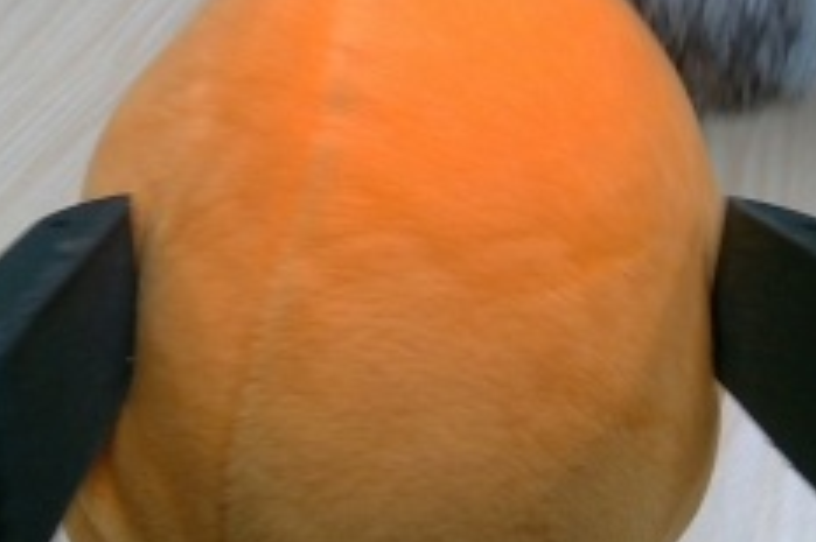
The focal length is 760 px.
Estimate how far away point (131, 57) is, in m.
0.304
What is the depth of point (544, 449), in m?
0.083
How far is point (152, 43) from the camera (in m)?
0.310
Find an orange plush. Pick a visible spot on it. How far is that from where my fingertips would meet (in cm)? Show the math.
Where the fingertips would meet: at (422, 239), depth ~ 11.4 cm
Orange plush: at (404, 155), depth ~ 8.2 cm
Ahead = object depth - fingertip depth = 8.2 - 11.4 = -3.2 cm
Right of the fingertips ~ -0.5 cm
Down from the fingertips ~ -1.1 cm
Distance = sqrt(ahead**2 + right**2 + down**2) = sqrt((-3.2)**2 + (-0.5)**2 + (-1.1)**2) = 3.4 cm
